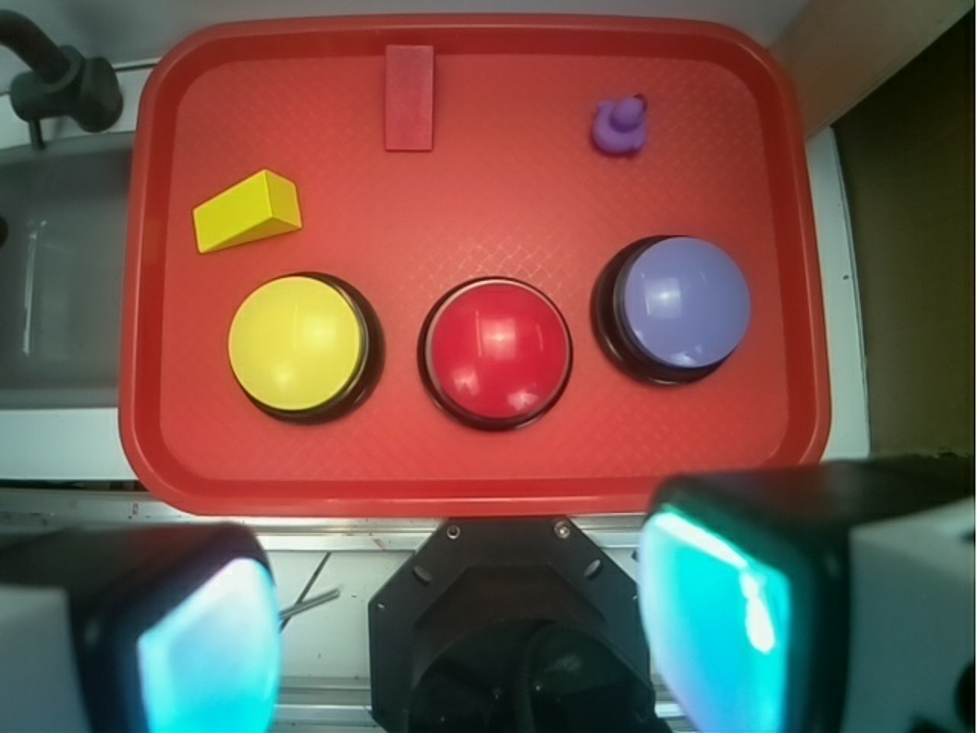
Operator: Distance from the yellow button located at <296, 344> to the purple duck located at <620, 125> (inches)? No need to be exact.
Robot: 9
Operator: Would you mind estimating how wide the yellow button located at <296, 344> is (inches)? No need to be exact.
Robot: 3
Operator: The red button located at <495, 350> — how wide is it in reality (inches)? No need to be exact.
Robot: 3
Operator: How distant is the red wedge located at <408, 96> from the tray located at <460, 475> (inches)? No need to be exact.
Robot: 9
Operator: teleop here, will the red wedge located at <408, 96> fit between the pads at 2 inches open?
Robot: Yep
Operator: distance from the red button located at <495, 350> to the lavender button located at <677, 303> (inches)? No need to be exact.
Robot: 4
